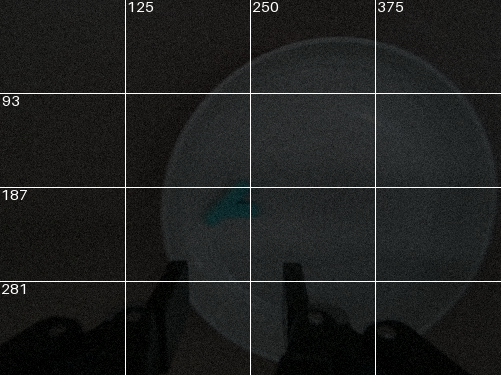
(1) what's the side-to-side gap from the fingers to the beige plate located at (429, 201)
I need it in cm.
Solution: 11.7 to the right
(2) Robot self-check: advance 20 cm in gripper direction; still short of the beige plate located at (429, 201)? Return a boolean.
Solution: false
